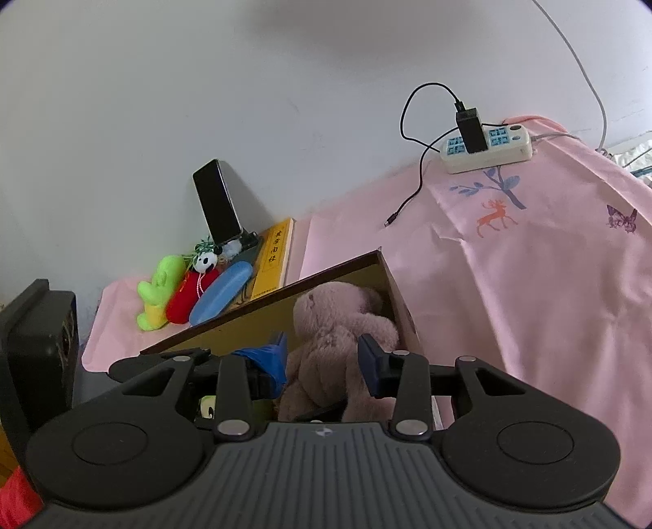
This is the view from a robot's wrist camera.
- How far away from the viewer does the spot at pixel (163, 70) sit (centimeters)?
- 43.4 cm
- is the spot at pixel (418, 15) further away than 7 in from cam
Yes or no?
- Yes
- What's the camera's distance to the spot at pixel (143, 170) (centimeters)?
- 55.8 cm
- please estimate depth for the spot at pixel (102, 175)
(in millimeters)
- 554 mm
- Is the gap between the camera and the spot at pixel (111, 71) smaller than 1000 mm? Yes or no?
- Yes
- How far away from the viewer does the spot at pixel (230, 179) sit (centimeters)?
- 58.2 cm
